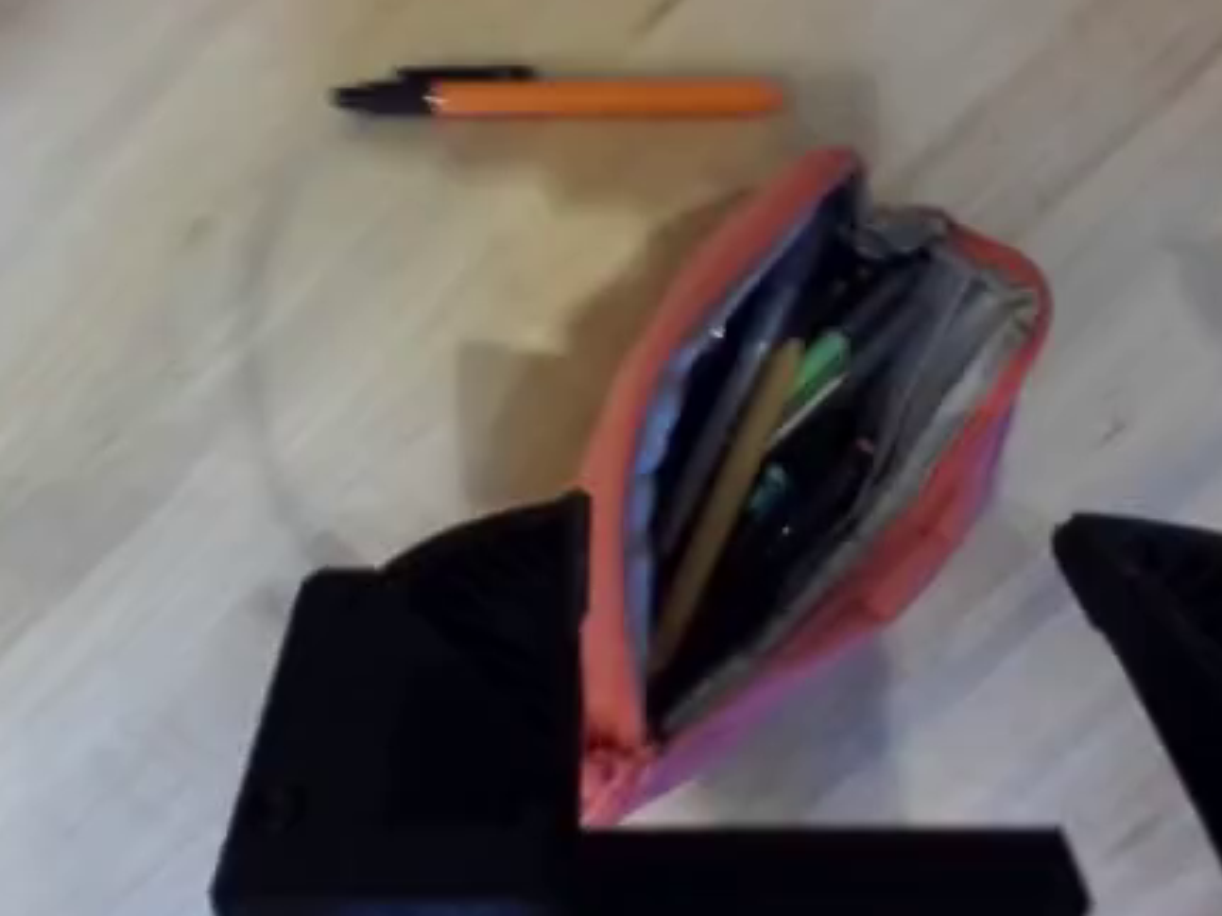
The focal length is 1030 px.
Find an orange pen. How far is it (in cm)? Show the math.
Location: (460, 92)
Edges: (335, 92), (781, 92)
Span in the image = 781 - 335 = 446 px
Actual span: about 13.2 cm
Distance from the camera = focal length * actual span / span in the image = 1030 * 13.2 / 446 = 30.5 cm
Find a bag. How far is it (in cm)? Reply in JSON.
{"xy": [817, 381], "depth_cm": 29.2}
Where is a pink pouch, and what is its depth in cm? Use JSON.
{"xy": [869, 577], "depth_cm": 27.7}
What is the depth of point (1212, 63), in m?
0.313
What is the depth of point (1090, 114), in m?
0.316
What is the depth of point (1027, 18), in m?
0.308
